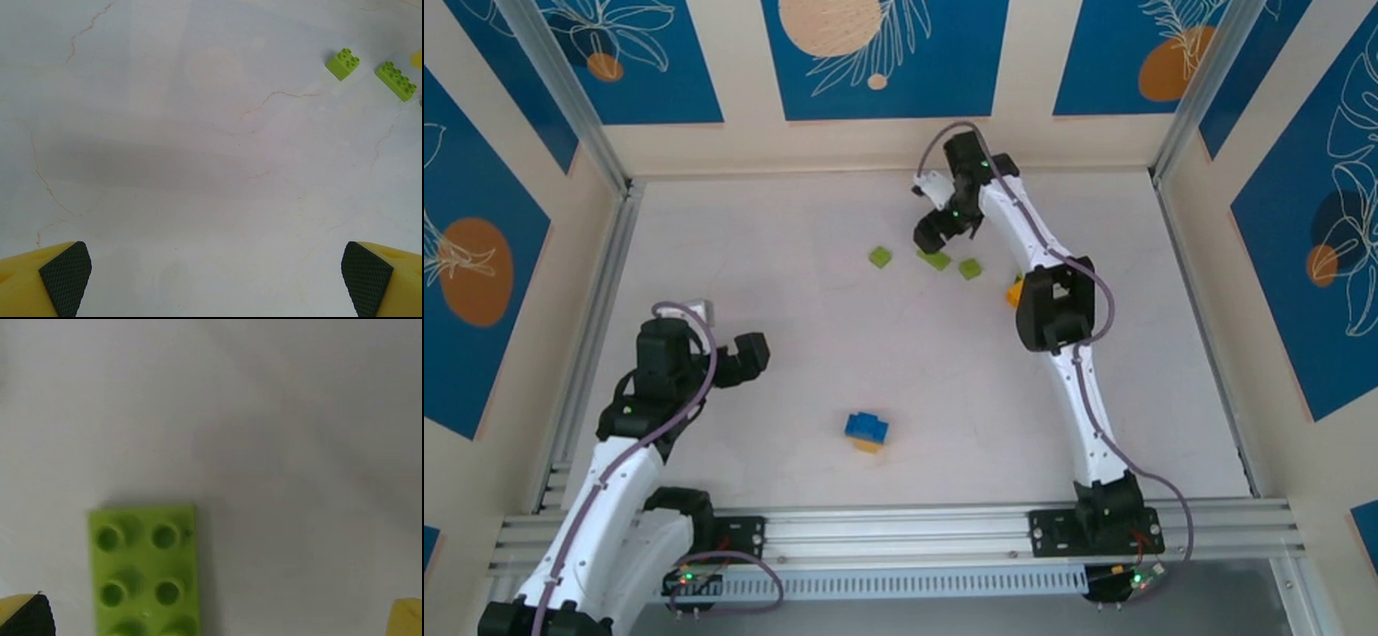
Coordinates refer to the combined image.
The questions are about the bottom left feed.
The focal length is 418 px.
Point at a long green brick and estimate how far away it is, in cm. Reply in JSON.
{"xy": [145, 610], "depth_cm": 12.1}
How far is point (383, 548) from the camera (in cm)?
12.6
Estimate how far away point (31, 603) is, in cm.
8.5
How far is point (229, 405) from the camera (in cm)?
12.6
